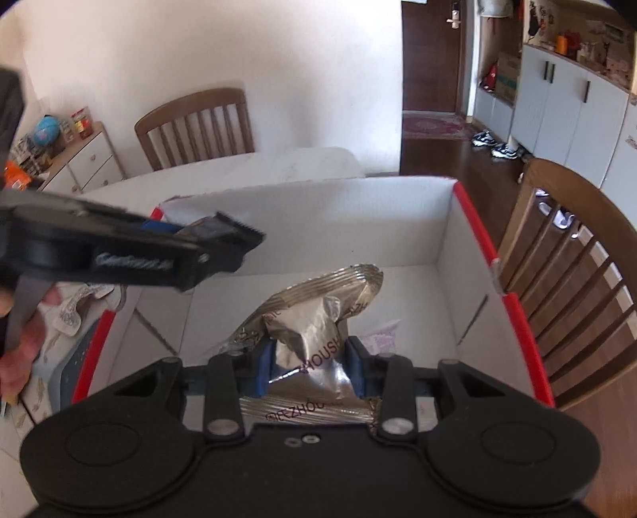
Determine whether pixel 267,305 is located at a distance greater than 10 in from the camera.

No.

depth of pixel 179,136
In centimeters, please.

102.3 cm.

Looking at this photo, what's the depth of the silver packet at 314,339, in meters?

0.130 m.

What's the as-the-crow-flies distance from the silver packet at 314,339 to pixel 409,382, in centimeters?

6.0 cm.

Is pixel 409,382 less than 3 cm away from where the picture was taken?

No.

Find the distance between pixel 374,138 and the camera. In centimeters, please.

114.0 cm.

